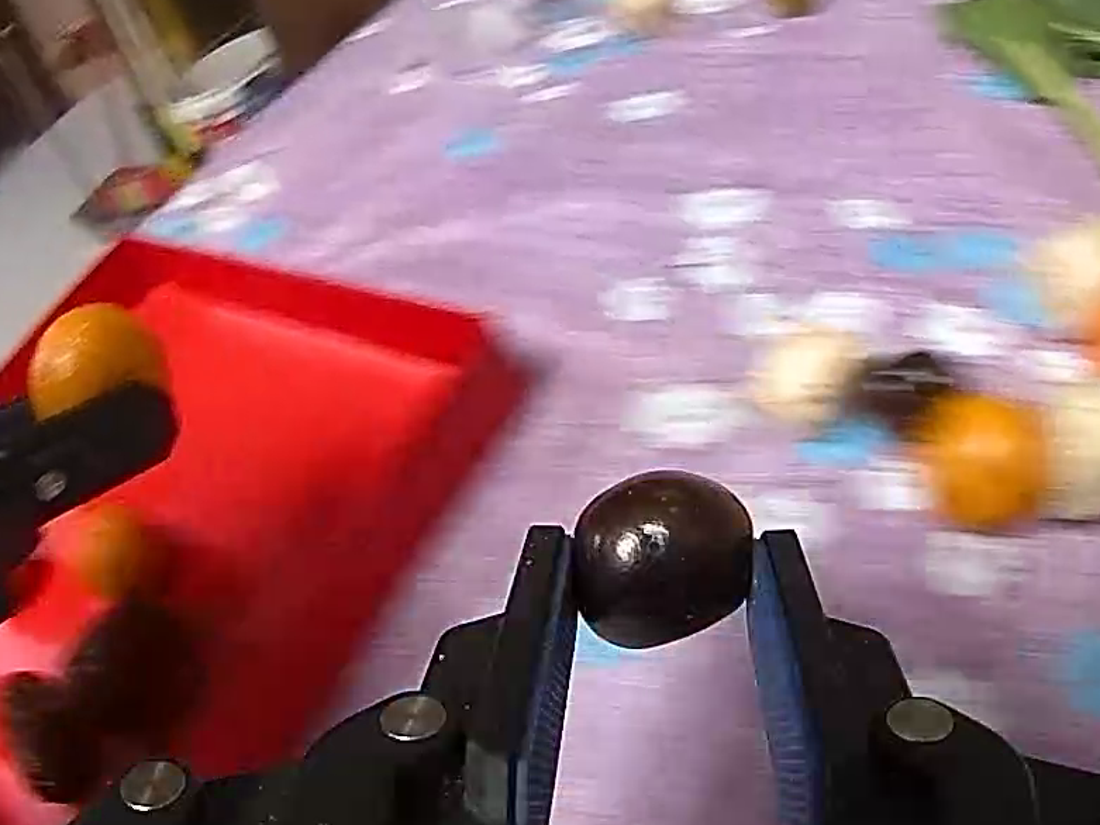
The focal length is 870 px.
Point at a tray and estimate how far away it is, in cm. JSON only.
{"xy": [340, 414], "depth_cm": 28.0}
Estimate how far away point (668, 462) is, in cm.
24.1
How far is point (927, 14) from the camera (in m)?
0.382
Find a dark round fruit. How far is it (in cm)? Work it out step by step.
Location: (661, 548)
Edge pixels: (662, 472), (662, 644)
Apparent size = 644 - 472 = 172 px
True size ≈ 2.4 cm
Depth = focal length * true size / apparent size = 870 * 2.4 / 172 = 12.1 cm
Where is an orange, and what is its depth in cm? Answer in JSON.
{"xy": [89, 351], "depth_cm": 16.3}
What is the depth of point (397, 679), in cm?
20.8
